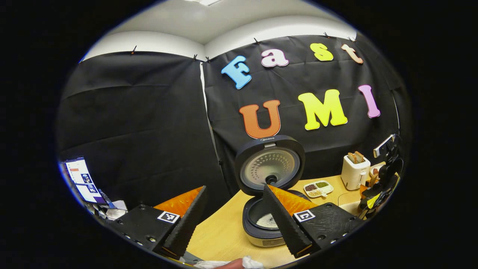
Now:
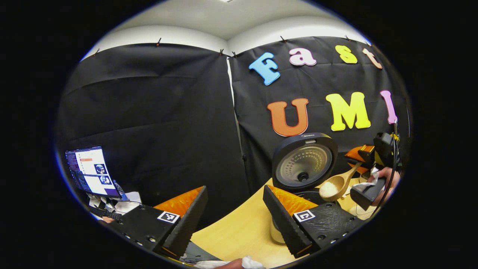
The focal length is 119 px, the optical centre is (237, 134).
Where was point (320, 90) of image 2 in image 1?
[292, 90]
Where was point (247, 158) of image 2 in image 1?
[223, 163]
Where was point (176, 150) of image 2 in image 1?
[153, 158]
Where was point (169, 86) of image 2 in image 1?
[143, 95]
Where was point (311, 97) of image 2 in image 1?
[282, 98]
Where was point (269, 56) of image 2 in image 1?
[241, 59]
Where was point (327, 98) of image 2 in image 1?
[299, 97]
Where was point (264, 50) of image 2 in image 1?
[236, 54]
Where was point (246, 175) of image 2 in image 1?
[225, 179]
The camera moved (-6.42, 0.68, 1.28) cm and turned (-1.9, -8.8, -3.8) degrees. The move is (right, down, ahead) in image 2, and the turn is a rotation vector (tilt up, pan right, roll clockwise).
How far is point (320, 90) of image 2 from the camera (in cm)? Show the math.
Same point in image 1: (292, 90)
Lens distortion: too large to triangulate
Depth ≈ 64.4 cm
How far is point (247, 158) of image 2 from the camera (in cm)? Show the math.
Same point in image 1: (223, 163)
Lens distortion: too large to triangulate
Depth ≈ 102.4 cm
